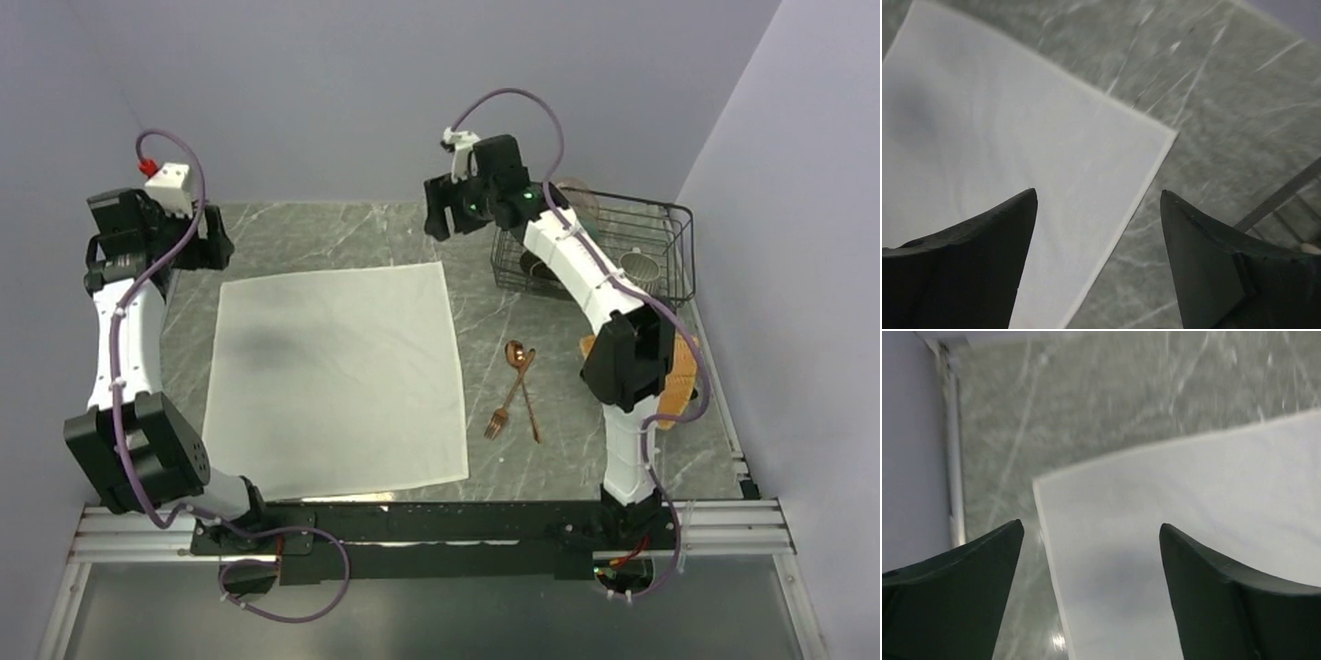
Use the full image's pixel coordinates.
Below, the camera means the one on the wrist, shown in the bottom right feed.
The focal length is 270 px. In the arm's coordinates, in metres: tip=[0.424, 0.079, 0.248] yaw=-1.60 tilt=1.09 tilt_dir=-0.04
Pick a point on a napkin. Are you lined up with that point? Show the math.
Napkin: at (1191, 523)
Going straight down, the gripper lands at: (1093, 544)
Gap right in the picture ≈ 0.141 m
Gap up in the picture ≈ 0.031 m
Picture right, in the arm's axes = (cos(yaw), sin(yaw)) = (cos(-1.60), sin(-1.60)) = (-0.029, -1.000)
Picture up, in the arm's axes = (-sin(yaw), cos(yaw)) = (1.000, -0.029)
Move = gap right × picture right + gap up × picture up = 0.141 × (-0.029, -1.000) + 0.031 × (1.000, -0.029) = (0.027, -0.142) m
Target = tip + move = (0.424, 0.079) + (0.027, -0.142) = (0.451, -0.063) m
Length of the move = √(0.027² + (-0.142)²) = 0.145 m
Lined up (within 0.02 m)? 0.145 ≥ 0.02, so no
